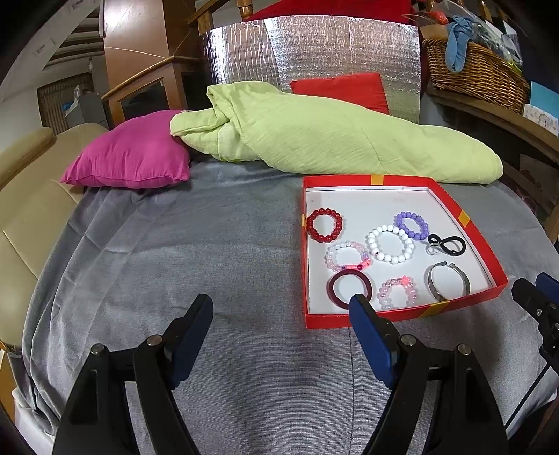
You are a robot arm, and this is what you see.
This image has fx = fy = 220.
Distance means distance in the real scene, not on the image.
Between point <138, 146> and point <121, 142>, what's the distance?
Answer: 5.8cm
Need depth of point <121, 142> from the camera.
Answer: 40.1cm
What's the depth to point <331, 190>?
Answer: 37.6cm
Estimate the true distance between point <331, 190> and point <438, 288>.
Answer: 25.0cm
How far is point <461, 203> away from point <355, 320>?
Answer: 41.3cm
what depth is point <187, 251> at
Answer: 30.9cm
